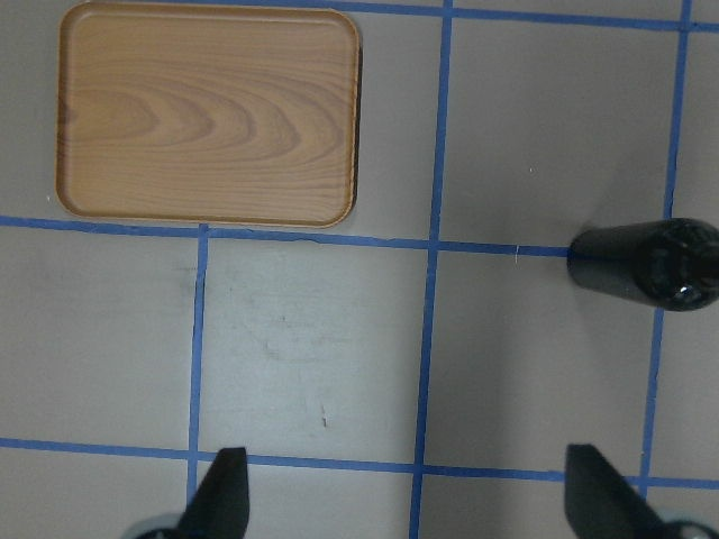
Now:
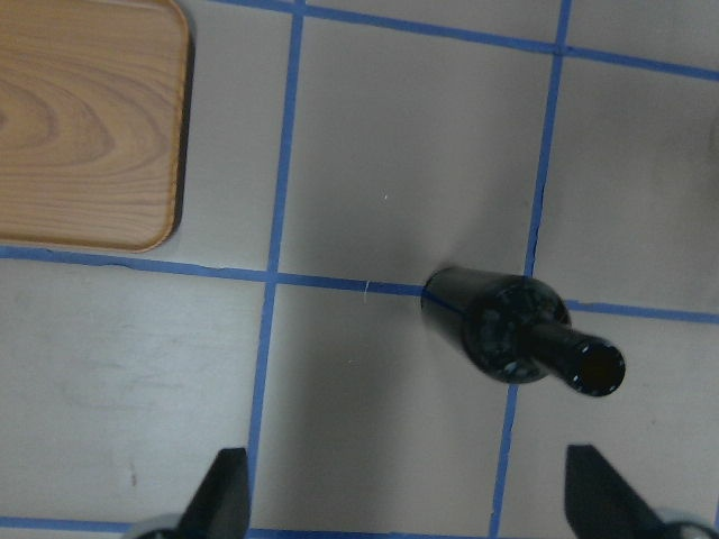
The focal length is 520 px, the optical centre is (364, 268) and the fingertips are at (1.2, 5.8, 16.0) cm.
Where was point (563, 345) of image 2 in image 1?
out of view
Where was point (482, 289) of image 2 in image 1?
[642, 235]
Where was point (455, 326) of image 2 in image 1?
[617, 271]
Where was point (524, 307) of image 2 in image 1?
[691, 241]
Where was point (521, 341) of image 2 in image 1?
[694, 269]
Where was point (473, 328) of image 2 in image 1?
[644, 265]
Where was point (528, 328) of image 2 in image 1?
[699, 257]
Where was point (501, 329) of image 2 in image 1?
[675, 261]
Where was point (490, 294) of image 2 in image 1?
[654, 236]
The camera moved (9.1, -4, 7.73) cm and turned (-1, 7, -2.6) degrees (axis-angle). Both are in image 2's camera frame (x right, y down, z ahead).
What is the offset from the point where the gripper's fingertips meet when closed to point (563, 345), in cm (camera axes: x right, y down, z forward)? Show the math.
Same point in image 1: out of view, so can't triangulate
Depth ≈ 26.1 cm
Right of the camera = (x - centre x) × depth / focal length = (563 - 364) × 26.1 / 520 = 10.0 cm
Down from the camera = (y - centre y) × depth / focal length = (345 - 268) × 26.1 / 520 = 3.9 cm
Offset = (right, down, depth) - fingertips = (10.0, 3.9, 26.1) - (1.2, 5.8, 16.0) = (8.8, -1.9, 10.1) cm
Between the fingers? no
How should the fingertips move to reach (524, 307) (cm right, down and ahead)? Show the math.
Same point in image 1: (691, 241)
Lens distortion: small
Without the rotation = (691, 241) rotated by (1, -7, 2.6) degrees = (610, 246)
Parallax in x = 610 - 524 = 86 px
Pixels from centre = 610 - 364 = 246 px
Depth = (focal length × move right - pixels from centre × move ahead) / parallax = (520 × 9.1 - 246 × 7.73) / 86 = (4732 - 1901.58) / 86 = 2830.42 / 86 = 32.9 cm
Right of the camera = (x - centre x) × depth / focal length = (524 - 364) × 32.9 / 520 = 10.1 cm
Down from the camera = (y - centre y) × depth / focal length = (307 - 268) × 32.9 / 520 = 2.5 cm
Offset = (right, down, depth) - fingertips = (10.1, 2.5, 32.9) - (1.2, 5.8, 16.0) = (8.9, -3.3, 16.9) cm
Between the fingers? no
